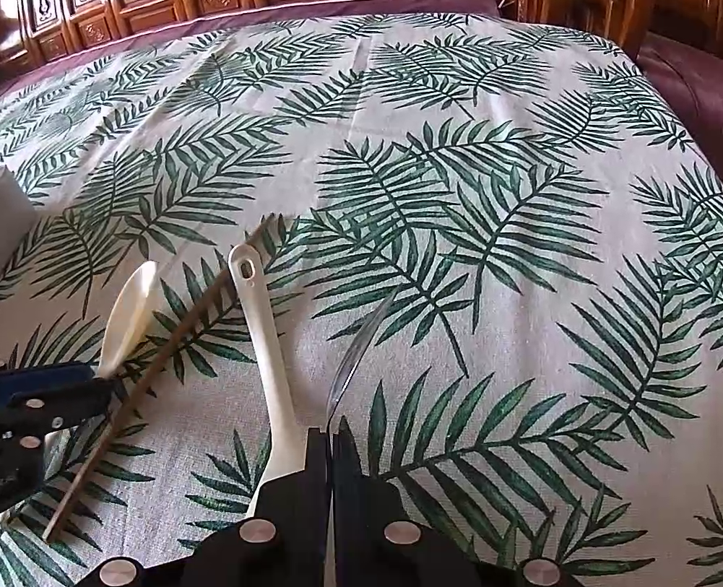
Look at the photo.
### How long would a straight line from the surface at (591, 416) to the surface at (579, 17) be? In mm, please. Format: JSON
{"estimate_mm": 740}

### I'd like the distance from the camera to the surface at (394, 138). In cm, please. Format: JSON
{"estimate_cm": 29.3}

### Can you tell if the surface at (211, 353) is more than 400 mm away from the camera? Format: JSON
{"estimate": false}

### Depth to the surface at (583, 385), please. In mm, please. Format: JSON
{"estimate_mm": 170}

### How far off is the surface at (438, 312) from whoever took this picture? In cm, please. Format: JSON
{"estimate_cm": 20.0}

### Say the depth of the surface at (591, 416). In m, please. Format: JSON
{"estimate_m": 0.161}

